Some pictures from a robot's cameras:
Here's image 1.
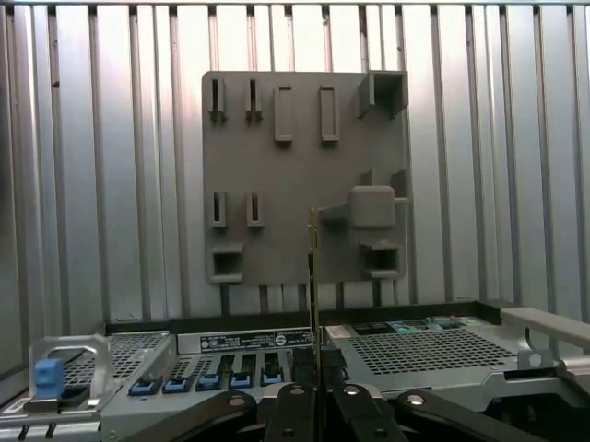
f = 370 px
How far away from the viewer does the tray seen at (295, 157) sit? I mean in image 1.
14.7 in
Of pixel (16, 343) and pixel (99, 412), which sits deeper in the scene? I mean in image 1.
pixel (16, 343)
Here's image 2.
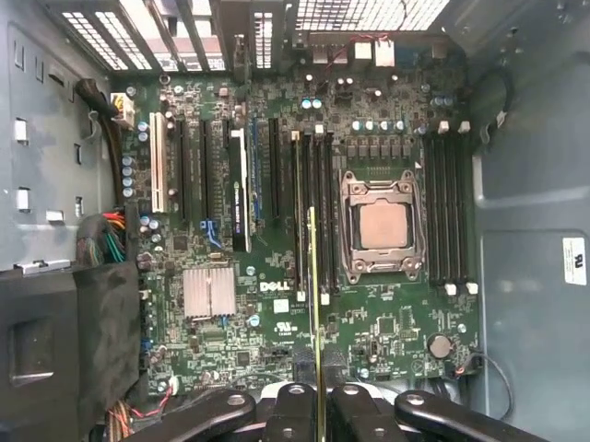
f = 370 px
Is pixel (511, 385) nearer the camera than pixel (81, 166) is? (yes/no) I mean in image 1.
yes
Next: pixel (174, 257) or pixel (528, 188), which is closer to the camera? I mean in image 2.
pixel (528, 188)
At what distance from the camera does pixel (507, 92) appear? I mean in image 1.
15.8 in
